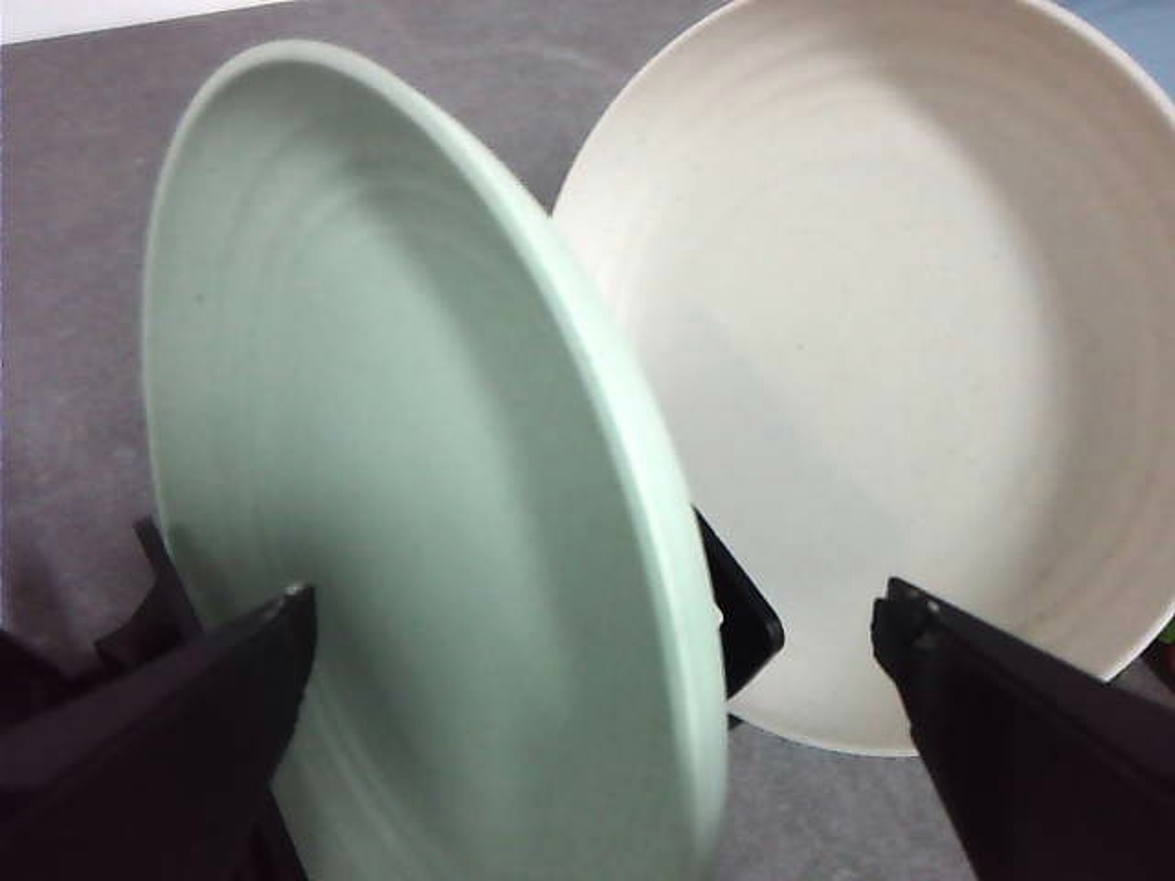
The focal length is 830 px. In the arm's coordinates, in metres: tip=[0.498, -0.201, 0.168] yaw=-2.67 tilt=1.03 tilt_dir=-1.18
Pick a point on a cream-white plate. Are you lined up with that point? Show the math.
Cream-white plate: at (900, 351)
Where the gripper would land if lowered vertically: (600, 610)
Gap right in the picture ≈ 0.088 m
Gap up in the picture ≈ 0.100 m
Picture right, in the arm's axes = (cos(yaw), sin(yaw)) = (cos(-2.67), sin(-2.67)) = (-0.891, -0.454)
Picture up, in the arm's axes = (-sin(yaw), cos(yaw)) = (0.454, -0.891)
Move = gap right · picture right + gap up · picture up = 0.088 · (-0.891, -0.454) + 0.100 · (0.454, -0.891) = (-0.033, -0.129) m
Goal = tip + move = (0.498, -0.201) + (-0.033, -0.129) = (0.465, -0.330) m
Distance to move = √((-0.033)² + (-0.129)²) = 0.133 m
Lined up (within 0.02 m)? 0.133 ≥ 0.02, so no
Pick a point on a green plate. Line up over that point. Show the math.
Green plate: at (425, 533)
Where the gripper would land if lowered vertically: (600, 610)
Gap right in the picture ≈ -0.033 m
Gap up in the picture ≈ 0.032 m
Picture right, in the arm's axes = (cos(yaw), sin(yaw)) = (cos(-2.67), sin(-2.67)) = (-0.891, -0.454)
Picture up, in the arm's axes = (-sin(yaw), cos(yaw)) = (0.454, -0.891)
Move = gap right · picture right + gap up · picture up = -0.033 · (-0.891, -0.454) + 0.032 · (0.454, -0.891) = (0.044, -0.014) m
Goal = tip + move = (0.498, -0.201) + (0.044, -0.014) = (0.542, -0.215) m
Distance to move = √(0.044² + (-0.014)²) = 0.046 m
Lined up to begin with (within 0.02 m)? 0.046 ≥ 0.02, so no
